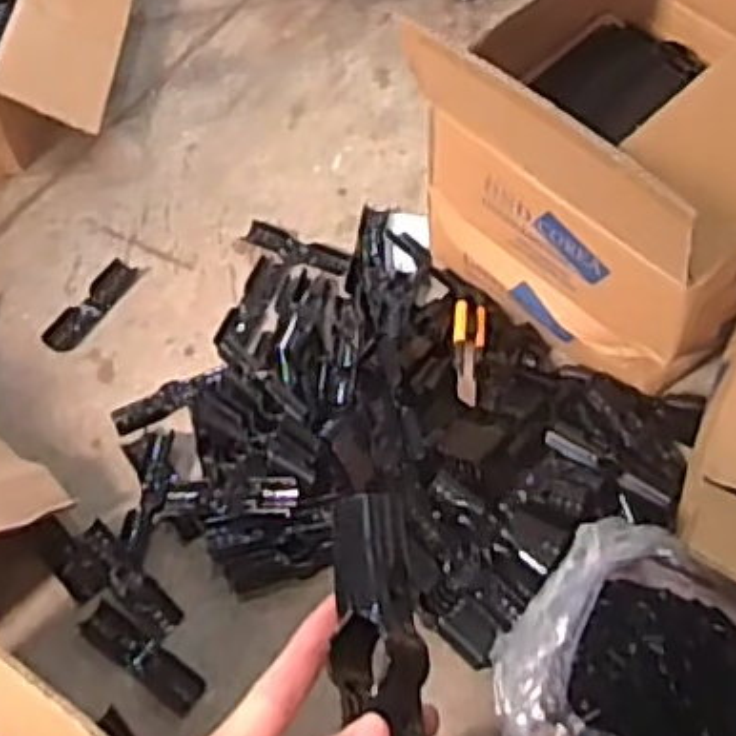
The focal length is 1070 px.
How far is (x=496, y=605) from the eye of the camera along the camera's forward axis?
0.94 meters

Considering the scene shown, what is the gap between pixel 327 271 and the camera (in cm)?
119.0

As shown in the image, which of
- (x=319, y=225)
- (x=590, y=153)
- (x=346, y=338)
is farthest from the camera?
(x=319, y=225)

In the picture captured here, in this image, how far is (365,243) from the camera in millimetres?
1211

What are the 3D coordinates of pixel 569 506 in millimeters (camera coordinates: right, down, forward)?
(183, 124, 966)

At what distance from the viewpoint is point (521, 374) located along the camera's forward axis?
3.524 feet

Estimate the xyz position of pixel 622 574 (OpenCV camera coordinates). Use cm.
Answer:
(21.7, 17.5, 90.8)

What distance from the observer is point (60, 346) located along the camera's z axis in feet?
3.80

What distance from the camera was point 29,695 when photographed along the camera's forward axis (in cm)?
69.7

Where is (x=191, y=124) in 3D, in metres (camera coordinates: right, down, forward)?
(-0.223, -0.309, 1.350)

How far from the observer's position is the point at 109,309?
3.891 ft

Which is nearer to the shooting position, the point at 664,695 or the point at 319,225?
the point at 664,695

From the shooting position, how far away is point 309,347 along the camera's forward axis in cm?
111.1

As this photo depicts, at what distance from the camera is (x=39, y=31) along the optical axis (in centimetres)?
128.3

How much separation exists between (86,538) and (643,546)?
50.8 centimetres

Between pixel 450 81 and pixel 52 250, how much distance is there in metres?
0.56

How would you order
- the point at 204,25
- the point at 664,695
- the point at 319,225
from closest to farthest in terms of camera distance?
the point at 664,695
the point at 319,225
the point at 204,25

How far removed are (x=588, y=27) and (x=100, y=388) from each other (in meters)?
0.63

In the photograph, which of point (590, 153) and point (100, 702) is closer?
point (590, 153)

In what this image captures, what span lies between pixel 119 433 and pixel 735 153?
0.65 meters

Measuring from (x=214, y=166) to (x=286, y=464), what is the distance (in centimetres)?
46.4

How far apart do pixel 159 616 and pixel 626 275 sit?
20.20 inches
